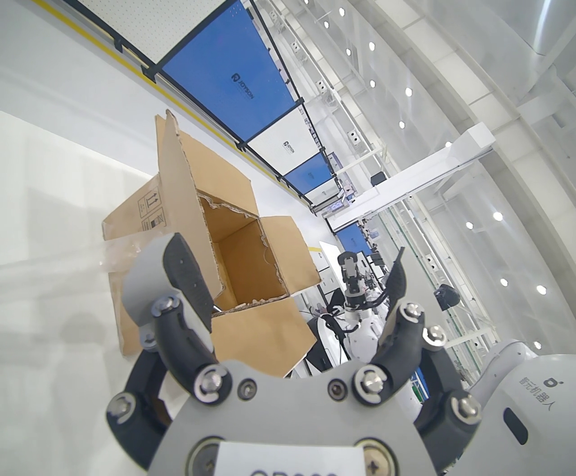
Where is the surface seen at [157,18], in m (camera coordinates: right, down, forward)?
(-1.093, -1.752, 1.562)

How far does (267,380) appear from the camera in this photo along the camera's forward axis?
61 millimetres

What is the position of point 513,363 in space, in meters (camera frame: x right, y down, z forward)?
(0.419, 0.239, 0.368)

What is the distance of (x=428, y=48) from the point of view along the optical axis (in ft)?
14.95

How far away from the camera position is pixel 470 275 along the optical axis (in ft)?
20.04

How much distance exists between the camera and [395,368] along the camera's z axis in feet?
0.21

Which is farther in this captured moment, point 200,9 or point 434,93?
point 434,93

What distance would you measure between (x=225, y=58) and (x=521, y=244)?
22.770 ft

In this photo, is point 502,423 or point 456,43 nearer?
point 502,423

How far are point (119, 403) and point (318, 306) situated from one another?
292.7 cm

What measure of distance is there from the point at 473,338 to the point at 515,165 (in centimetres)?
473.4

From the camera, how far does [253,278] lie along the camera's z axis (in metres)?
0.52

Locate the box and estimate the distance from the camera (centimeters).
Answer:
(233,253), 55.4 centimeters

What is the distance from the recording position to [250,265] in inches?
20.94

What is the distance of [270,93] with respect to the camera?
8.610ft

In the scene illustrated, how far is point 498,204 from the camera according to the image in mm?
4891

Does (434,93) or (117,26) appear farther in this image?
(434,93)

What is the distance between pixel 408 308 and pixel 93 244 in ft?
1.50
